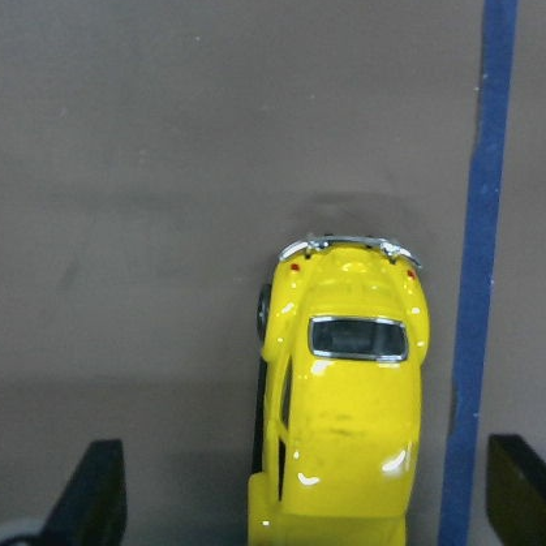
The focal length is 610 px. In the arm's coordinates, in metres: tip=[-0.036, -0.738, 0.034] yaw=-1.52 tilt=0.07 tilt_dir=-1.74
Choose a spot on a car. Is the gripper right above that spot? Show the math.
Car: pixel (342, 308)
Going straight down, the gripper lands at: (301, 451)
Gap right in the picture ≈ 0.011 m
Gap up in the picture ≈ 0.038 m
Picture right, in the arm's axes = (cos(yaw), sin(yaw)) = (cos(-1.52), sin(-1.52)) = (0.051, -0.999)
Picture up, in the arm's axes = (-sin(yaw), cos(yaw)) = (0.999, 0.051)
Move = gap right * picture right + gap up * picture up = 0.011 * (0.051, -0.999) + 0.038 * (0.999, 0.051) = (0.039, -0.009) m
New position = tip + move = (-0.036, -0.738) + (0.039, -0.009) = (0.003, -0.747) m
Length of the move = sqrt(0.039^2 + (-0.009)^2) = 0.040 m
Lined up (within 0.02 m)? 0.040 >= 0.02, so no
